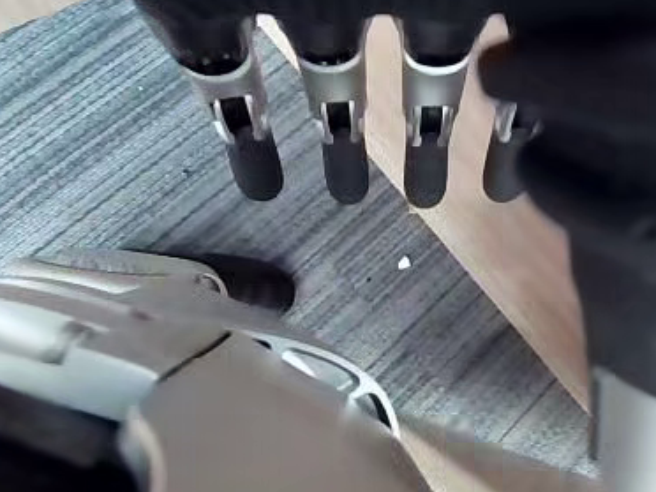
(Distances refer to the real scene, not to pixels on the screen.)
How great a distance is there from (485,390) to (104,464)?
0.58 m

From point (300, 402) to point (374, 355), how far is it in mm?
504

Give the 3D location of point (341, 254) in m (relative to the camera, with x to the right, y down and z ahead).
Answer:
(0.017, 0.011, 0.626)

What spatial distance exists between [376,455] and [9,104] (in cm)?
61.4

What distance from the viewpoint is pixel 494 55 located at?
2.46 inches

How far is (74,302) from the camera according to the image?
0.14 metres

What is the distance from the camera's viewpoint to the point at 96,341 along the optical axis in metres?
0.12

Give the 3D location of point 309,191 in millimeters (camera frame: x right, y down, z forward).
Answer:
(-18, -62, 631)

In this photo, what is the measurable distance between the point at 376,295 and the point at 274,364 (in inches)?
19.40

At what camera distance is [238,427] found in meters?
0.11

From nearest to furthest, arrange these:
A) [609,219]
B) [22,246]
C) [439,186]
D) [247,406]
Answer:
[609,219] → [247,406] → [439,186] → [22,246]

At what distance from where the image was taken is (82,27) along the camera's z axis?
2.049ft

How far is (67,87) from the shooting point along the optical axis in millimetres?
615

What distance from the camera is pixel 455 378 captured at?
0.62 m

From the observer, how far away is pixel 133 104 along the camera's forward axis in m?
0.62

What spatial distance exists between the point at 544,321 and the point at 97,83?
1.814 ft

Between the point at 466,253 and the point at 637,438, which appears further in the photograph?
the point at 466,253

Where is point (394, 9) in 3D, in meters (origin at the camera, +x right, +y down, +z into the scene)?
(0.009, -0.031, 0.073)

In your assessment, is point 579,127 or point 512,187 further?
point 512,187

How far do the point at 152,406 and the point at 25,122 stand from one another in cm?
59.1

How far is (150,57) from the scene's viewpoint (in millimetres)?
630

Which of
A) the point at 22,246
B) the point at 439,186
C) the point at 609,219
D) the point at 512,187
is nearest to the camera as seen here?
the point at 609,219
